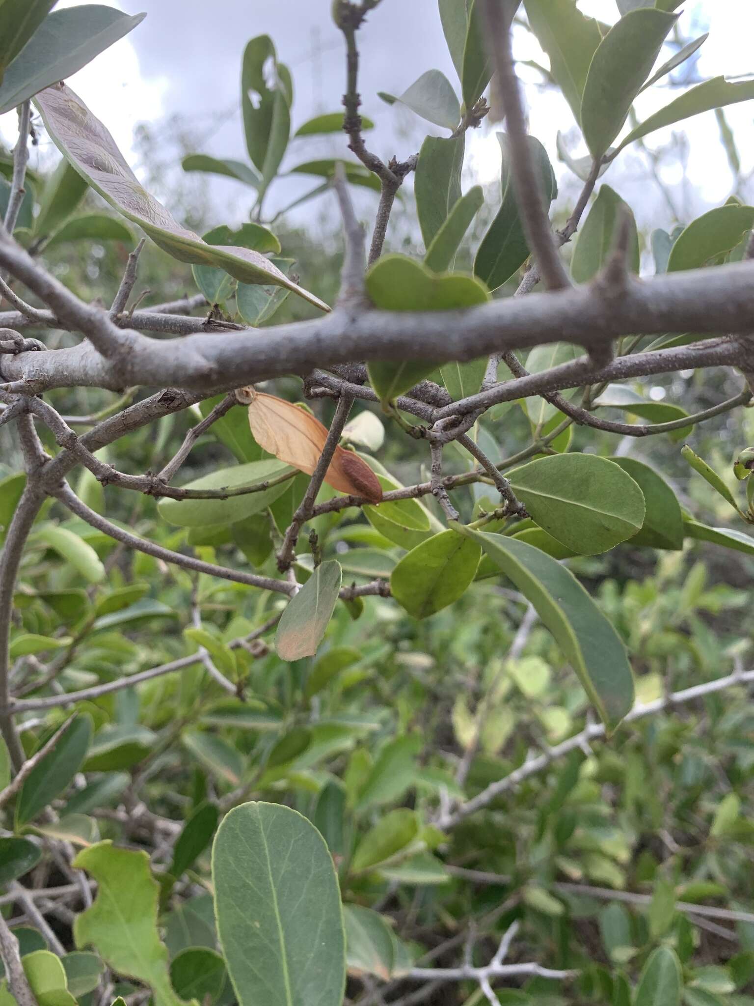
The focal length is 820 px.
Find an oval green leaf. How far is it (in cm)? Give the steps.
Pixel: (134, 195)
Opposite edges: (34, 98), (327, 310)
Apparent size = √((327 − 34)² + (310 − 98)²) = 362 px
True size ≈ 7.0 cm
Depth = focal length × true size ÷ apparent size = 820 × 7.0 ÷ 362 = 15.9 cm
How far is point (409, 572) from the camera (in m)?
0.188
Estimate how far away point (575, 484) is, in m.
0.167
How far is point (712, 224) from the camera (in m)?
0.172
